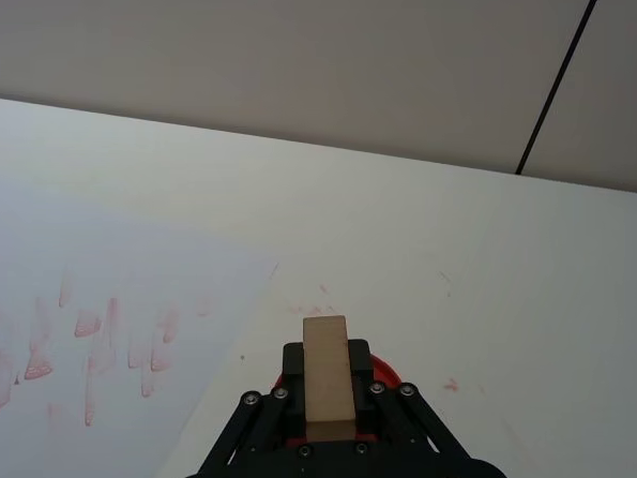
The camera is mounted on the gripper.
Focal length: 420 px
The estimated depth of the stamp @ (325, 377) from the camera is 147 millimeters.
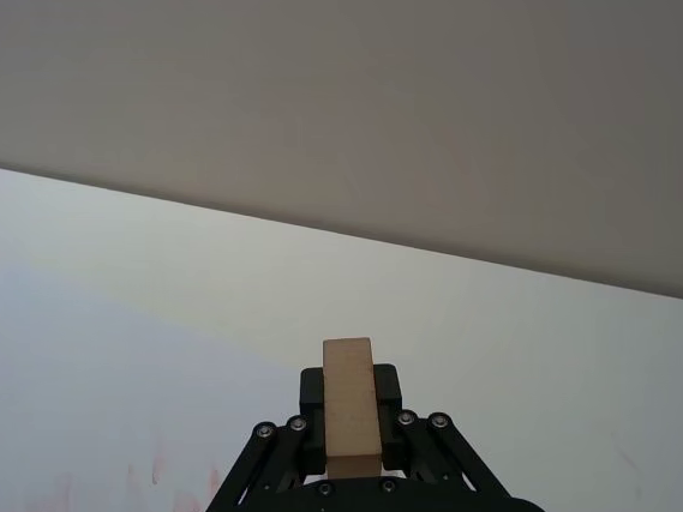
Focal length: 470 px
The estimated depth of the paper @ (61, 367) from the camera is 269 millimeters.
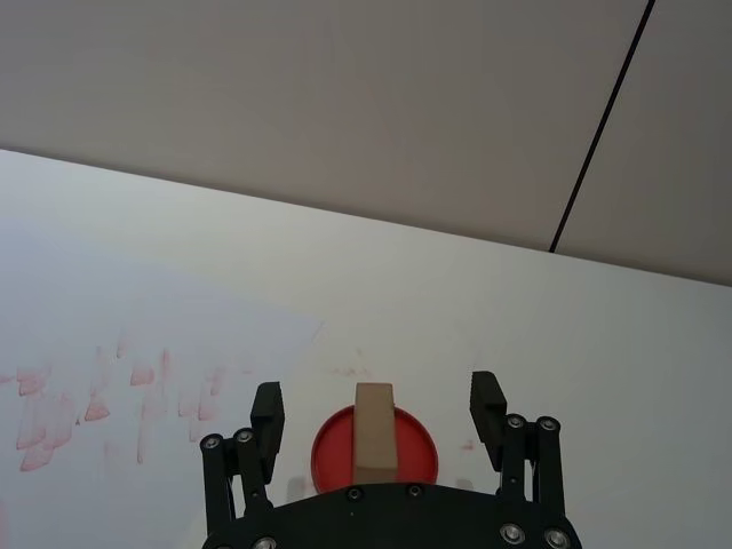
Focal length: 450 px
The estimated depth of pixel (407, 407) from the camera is 286 millimeters.
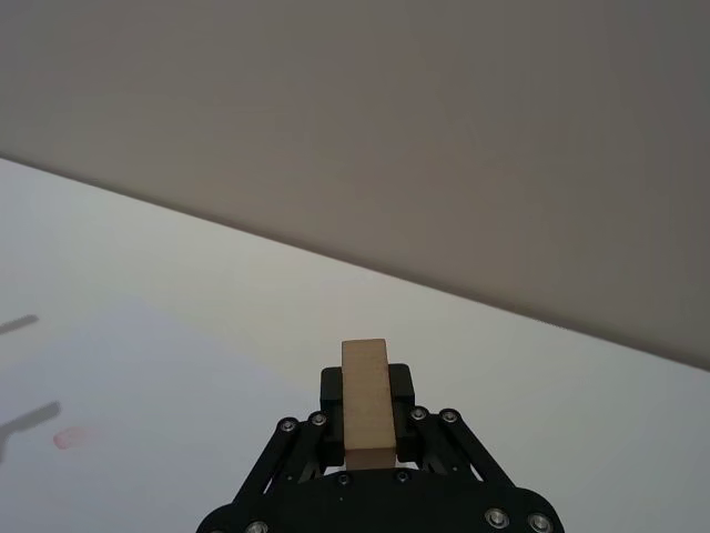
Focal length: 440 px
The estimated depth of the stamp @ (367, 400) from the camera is 148 millimeters.
